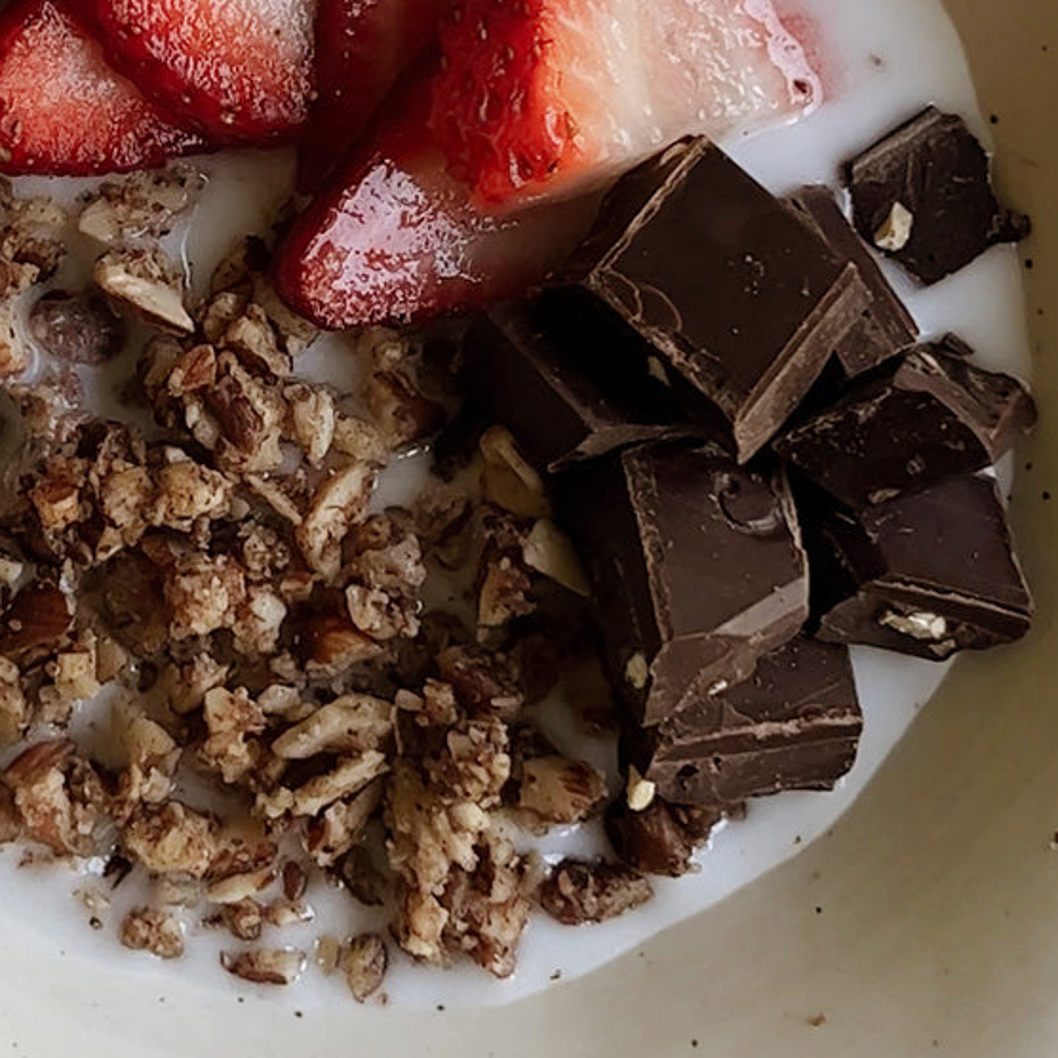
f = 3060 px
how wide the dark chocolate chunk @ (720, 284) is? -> 15mm
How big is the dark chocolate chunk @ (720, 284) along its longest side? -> 21mm
